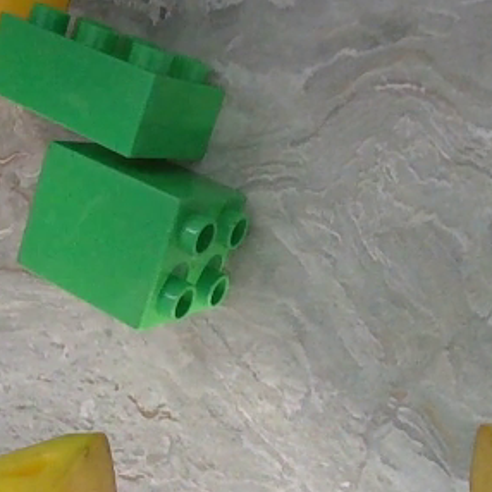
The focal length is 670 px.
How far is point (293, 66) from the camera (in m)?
0.164
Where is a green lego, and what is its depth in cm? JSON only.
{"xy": [136, 236], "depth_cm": 14.7}
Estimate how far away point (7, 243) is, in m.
0.204
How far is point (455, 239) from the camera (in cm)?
15.1
